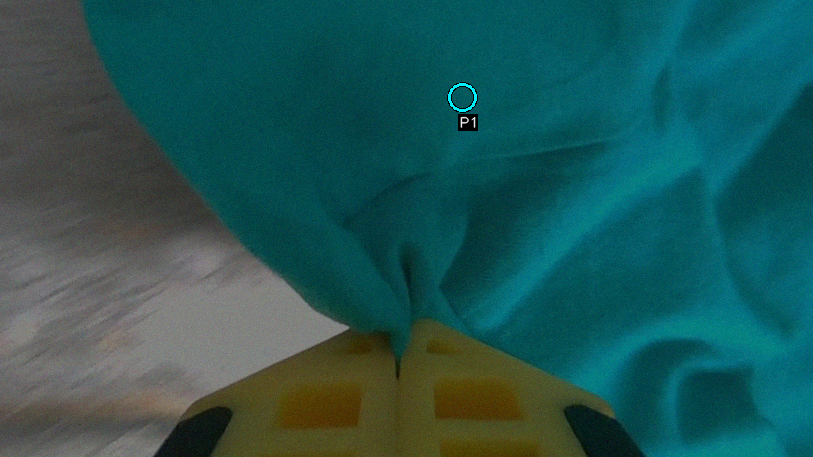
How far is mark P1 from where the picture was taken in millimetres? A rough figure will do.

111

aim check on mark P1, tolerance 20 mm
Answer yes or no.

No.

